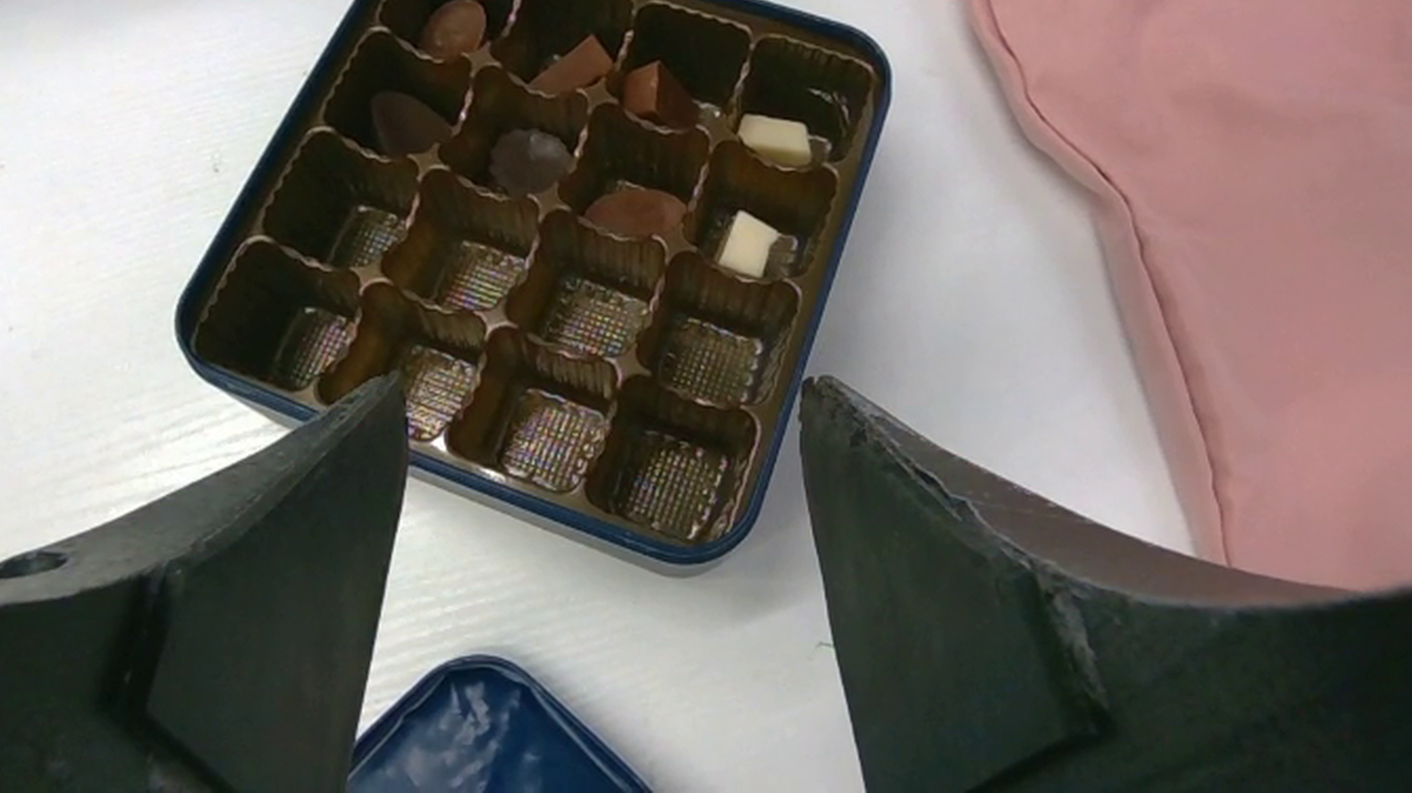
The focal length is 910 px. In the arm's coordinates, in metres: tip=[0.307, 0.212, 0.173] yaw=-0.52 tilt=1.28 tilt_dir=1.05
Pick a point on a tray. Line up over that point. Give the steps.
Tray: pixel (598, 360)
Going straight down, the gripper lands at: (604, 502)
Offset right in the image ~ -0.002 m
Offset up in the image ~ 0.044 m
Image right, in the arm's axes = (cos(yaw), sin(yaw)) = (cos(-0.52), sin(-0.52)) = (0.868, -0.497)
Image up, in the arm's axes = (-sin(yaw), cos(yaw)) = (0.497, 0.868)
Move = offset right * image right + offset up * image up = -0.002 * (0.868, -0.497) + 0.044 * (0.497, 0.868) = (0.020, 0.039) m
New position = tip + move = (0.307, 0.212) + (0.020, 0.039) = (0.327, 0.251) m
Distance to move = sqrt(0.020**2 + 0.039**2) = 0.044 m
Lined up before the move (within 0.02 m)? 0.044 >= 0.02, so no
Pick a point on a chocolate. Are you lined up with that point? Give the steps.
Chocolate: pixel (531, 156)
Going straight down, the gripper lands at: (604, 502)
Offset right in the image ~ -0.027 m
Offset up in the image ~ 0.129 m
Image right, in the arm's axes = (cos(yaw), sin(yaw)) = (cos(-0.52), sin(-0.52)) = (0.868, -0.497)
Image up, in the arm's axes = (-sin(yaw), cos(yaw)) = (0.497, 0.868)
Move = offset right * image right + offset up * image up = -0.027 * (0.868, -0.497) + 0.129 * (0.497, 0.868) = (0.041, 0.125) m
New position = tip + move = (0.307, 0.212) + (0.041, 0.125) = (0.348, 0.337) m
Distance to move = sqrt(0.041**2 + 0.125**2) = 0.132 m
Lined up (within 0.02 m)? 0.132 >= 0.02, so no
